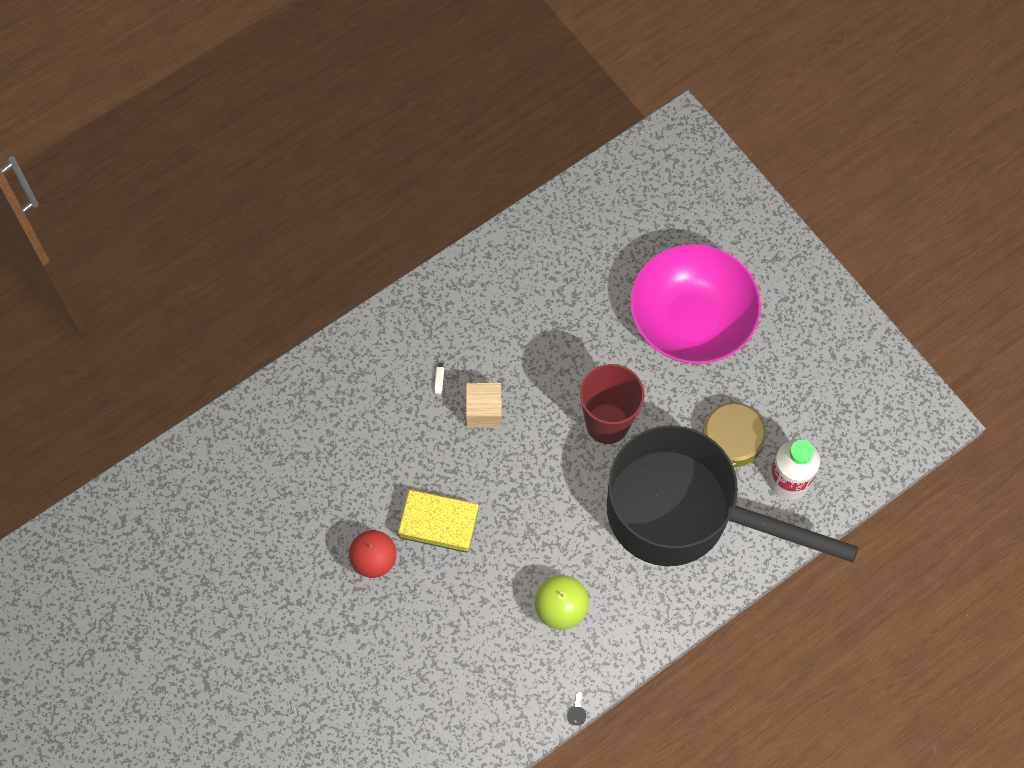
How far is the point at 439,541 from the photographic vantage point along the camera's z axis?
8.099 ft

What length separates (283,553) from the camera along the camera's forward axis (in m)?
2.49

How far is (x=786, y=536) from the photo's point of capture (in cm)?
239.2

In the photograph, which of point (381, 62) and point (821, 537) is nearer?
point (821, 537)

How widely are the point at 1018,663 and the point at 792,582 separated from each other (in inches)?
16.41

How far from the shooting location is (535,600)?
2.42 metres

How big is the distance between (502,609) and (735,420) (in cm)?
41.0

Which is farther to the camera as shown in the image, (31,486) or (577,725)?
(31,486)

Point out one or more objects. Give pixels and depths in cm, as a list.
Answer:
- bowl [695, 304]: 262.1 cm
- bottle [793, 469]: 243.3 cm

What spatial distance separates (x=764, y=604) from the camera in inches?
129.37

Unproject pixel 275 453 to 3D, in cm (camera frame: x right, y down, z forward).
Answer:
(-32.5, 9.6, 253.9)

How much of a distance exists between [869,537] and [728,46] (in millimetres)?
1047

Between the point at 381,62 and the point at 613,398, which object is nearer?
the point at 613,398

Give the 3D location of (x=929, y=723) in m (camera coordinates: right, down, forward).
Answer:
(0.726, 0.591, 3.210)

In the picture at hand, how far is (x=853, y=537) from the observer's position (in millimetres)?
3332

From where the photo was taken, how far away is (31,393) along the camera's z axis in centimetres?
342.4

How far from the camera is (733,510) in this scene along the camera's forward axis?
2.41 m

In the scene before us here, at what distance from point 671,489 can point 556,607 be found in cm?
24.9
